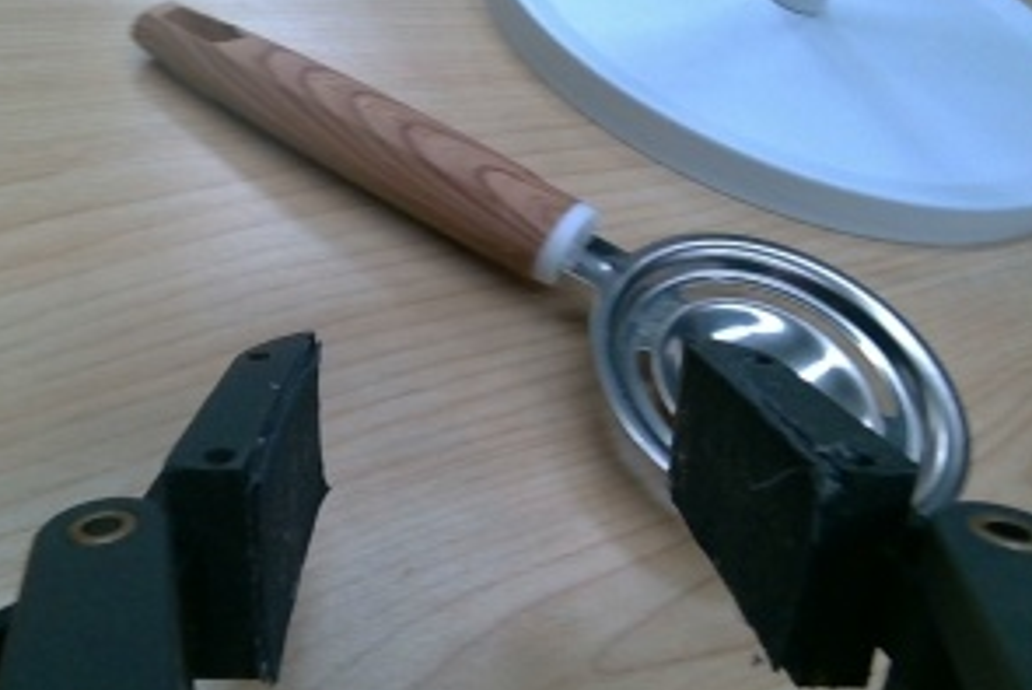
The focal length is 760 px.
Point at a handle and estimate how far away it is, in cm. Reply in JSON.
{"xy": [355, 127], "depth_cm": 16.1}
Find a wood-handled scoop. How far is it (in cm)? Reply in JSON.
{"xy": [736, 288], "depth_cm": 16.0}
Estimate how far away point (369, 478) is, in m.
0.131
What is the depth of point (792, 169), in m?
0.188
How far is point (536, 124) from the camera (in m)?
0.202
